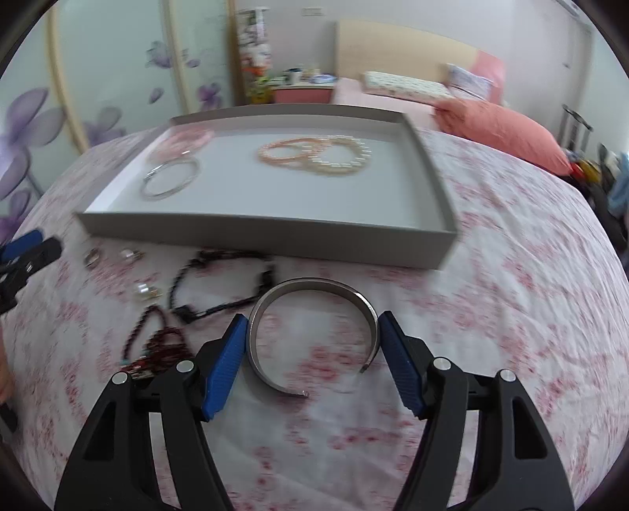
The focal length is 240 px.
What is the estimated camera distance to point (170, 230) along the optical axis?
0.473 feet

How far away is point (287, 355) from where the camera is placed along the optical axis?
11.4 centimetres

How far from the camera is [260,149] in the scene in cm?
23.9

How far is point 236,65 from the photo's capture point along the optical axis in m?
1.583

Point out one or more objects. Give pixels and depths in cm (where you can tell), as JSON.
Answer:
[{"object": "black bead bracelet", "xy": [220, 283]}, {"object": "open silver cuff", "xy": [311, 285], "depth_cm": 13.6}]

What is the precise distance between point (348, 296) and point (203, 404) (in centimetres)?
9.3

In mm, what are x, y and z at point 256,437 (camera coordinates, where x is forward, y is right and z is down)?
(87, -27, 85)

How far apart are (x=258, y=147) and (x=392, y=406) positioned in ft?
0.855

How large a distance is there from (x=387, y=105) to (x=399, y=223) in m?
1.392

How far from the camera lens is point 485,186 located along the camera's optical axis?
20.9cm

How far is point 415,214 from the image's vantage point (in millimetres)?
174

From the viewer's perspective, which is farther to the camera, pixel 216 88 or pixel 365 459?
pixel 216 88

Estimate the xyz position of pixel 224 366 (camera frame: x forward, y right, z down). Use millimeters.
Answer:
(82, -34, 43)

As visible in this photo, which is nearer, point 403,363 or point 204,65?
point 403,363

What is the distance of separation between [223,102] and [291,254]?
80.65 inches

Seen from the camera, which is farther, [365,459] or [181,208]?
[181,208]

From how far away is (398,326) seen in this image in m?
0.100

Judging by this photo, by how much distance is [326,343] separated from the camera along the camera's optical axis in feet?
0.388
